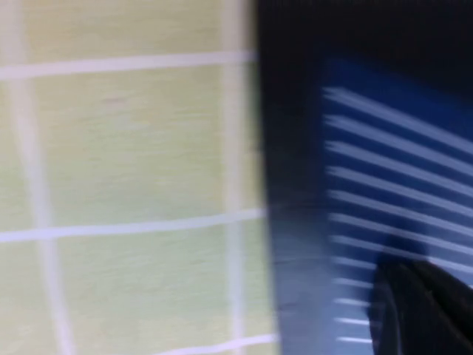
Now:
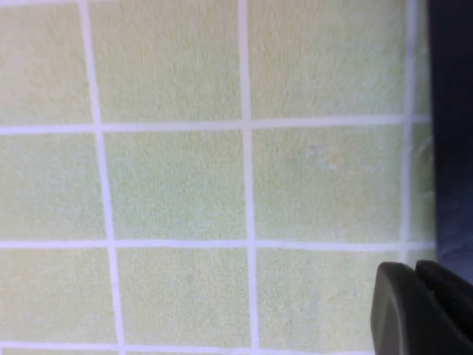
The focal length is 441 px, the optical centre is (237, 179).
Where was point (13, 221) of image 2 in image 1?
out of view
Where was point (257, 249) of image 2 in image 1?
[55, 239]
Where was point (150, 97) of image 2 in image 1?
out of view
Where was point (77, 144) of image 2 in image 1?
out of view
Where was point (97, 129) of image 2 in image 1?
out of view
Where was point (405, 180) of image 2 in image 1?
[229, 137]
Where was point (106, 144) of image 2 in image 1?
out of view
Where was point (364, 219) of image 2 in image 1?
[186, 189]
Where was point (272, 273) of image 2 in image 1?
[78, 267]
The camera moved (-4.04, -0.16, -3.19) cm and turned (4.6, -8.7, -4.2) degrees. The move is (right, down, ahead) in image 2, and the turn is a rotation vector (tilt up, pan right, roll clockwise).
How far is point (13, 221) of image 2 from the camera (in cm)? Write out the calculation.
Match in image 1: out of view, so can't triangulate
Depth by eye ~ 16.8 cm
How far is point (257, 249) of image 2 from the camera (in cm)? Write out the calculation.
Match in image 1: (55, 239)
Lens distortion: small
With the camera's turn undone = (55, 239) rotated by (-4.6, 8.7, 4.2) degrees = (123, 261)
Disparity in x = 123 - 257 = -134 px
Pixels from centre = 123 - 237 = -114 px
Depth = (focal length * move right - pixels from centre * move ahead) / disparity = (441 * (-4.04) - (-114) * (-3.19)) / (-134) = (-1781.64 - 363.66) / (-134) = -2145.3 / (-134) = 16.0 cm
